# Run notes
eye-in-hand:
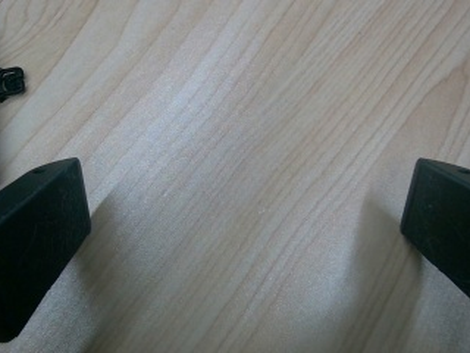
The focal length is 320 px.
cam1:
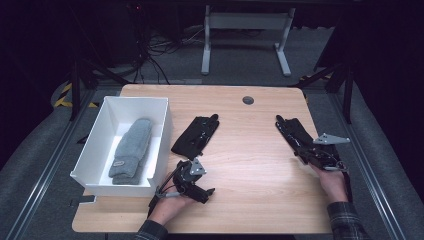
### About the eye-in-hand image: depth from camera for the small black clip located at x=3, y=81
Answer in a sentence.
The depth is 108 mm.

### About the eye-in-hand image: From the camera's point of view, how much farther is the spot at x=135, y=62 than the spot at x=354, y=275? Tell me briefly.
About 26 mm.

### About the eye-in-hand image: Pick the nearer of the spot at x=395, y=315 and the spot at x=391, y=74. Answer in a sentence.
The spot at x=395, y=315 is closer to the camera.

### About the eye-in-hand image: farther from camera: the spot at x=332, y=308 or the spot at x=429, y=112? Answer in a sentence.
The spot at x=429, y=112 is more distant.

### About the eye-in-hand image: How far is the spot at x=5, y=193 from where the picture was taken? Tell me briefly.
62 mm or so.

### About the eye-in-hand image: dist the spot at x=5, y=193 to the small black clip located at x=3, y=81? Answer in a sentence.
My estimate is 68 mm.

